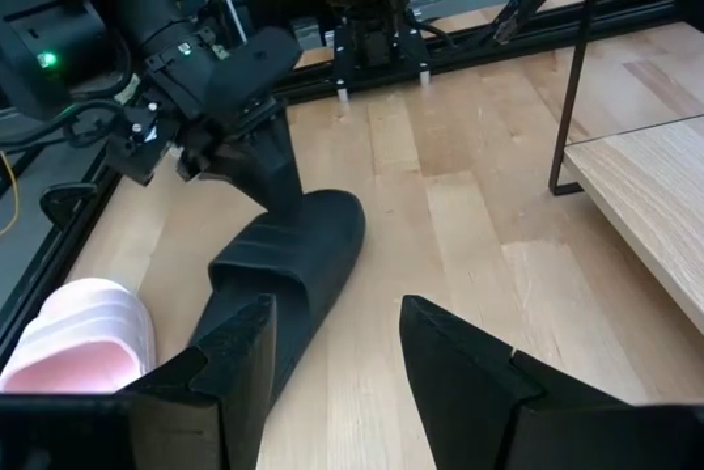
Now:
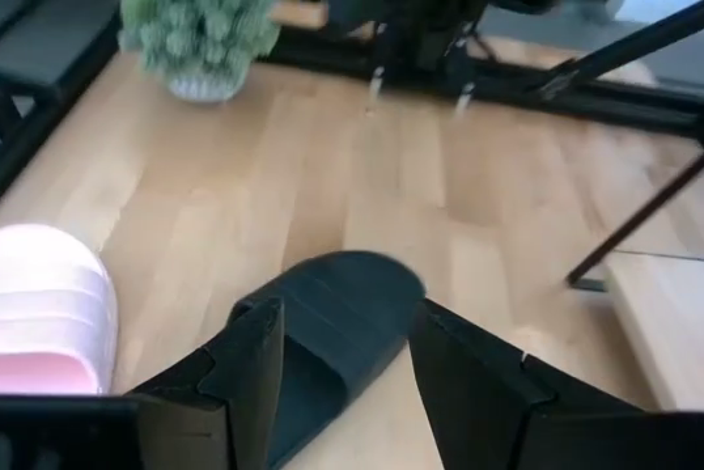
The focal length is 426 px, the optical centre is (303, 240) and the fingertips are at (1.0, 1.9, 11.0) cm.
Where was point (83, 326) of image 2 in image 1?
[119, 326]
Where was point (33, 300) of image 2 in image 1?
[82, 317]
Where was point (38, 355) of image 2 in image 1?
[93, 354]
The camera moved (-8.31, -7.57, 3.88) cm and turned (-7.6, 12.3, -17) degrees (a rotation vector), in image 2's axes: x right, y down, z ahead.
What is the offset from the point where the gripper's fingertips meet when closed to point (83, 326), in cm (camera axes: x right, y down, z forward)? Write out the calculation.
Match in image 1: (119, 326)
Lens distortion: small
With the camera's turn undone = (119, 326) rotated by (7.6, -12.3, 17) degrees = (-10, 198)
Shift in y = 198 - 326 = -128 px
Pixels from centre = 198 - 240 = -42 px
Depth = (focal length * move down - pixels from centre * move ahead) / shift = (426 * (-7.57) - (-42) * 3.88) / (-128) = (-3224.82 - (-162.96)) / (-128) = -3061.86 / (-128) = 23.9 cm
Right of the camera ~ -12.5 cm
Down from the camera ~ 4.9 cm
From the fingertips = (right, down, depth) - fingertips = (-12.5, 4.9, 23.9) - (1.0, 1.9, 11.0) = (-13.5, 3.0, 12.9) cm
If I closed now, would that point be between the fingertips? no
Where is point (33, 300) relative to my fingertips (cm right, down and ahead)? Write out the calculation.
Match in image 1: (82, 317)
Lens distortion: small
With the camera's turn undone = (82, 317) rotated by (7.6, -12.3, 17) degrees = (-55, 175)
Shift in y = 175 - 300 = -125 px
Pixels from centre = 175 - 240 = -65 px
Depth = (focal length * move down - pixels from centre * move ahead) / shift = (426 * (-7.57) - (-65) * 3.88) / (-125) = (-3224.82 - (-252.2)) / (-125) = -2972.62 / (-125) = 23.8 cm
Right of the camera ~ -15.3 cm
Down from the camera ~ 3.4 cm
From the fingertips = (right, down, depth) - fingertips = (-15.3, 3.4, 23.8) - (1.0, 1.9, 11.0) = (-16.3, 1.5, 12.8) cm
If I closed now, would that point be between the fingertips? no
